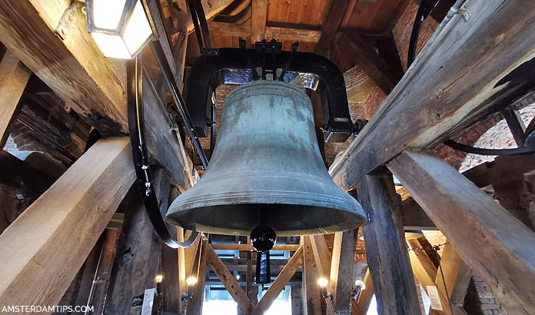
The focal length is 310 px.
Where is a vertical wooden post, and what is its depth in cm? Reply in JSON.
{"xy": [137, 253], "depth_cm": 299.8}
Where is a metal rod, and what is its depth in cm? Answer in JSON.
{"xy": [178, 99], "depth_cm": 304.9}
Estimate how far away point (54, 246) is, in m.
1.847
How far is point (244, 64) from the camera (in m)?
3.766
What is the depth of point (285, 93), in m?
3.110
